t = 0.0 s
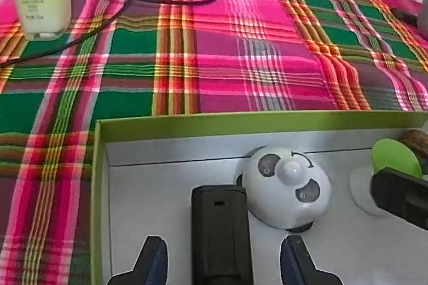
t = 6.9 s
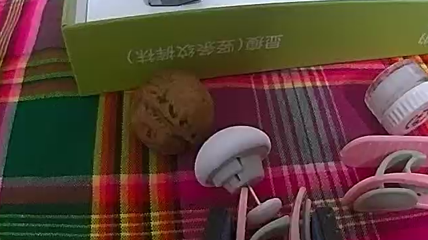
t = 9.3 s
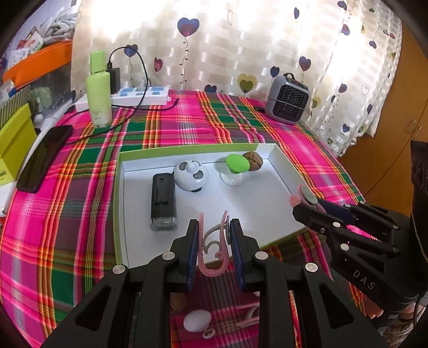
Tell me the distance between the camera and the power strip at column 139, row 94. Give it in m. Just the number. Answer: 0.322
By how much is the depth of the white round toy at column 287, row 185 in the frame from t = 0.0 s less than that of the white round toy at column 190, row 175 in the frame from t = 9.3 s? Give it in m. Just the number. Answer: 0.040
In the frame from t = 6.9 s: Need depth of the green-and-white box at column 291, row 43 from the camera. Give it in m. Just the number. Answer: 0.161
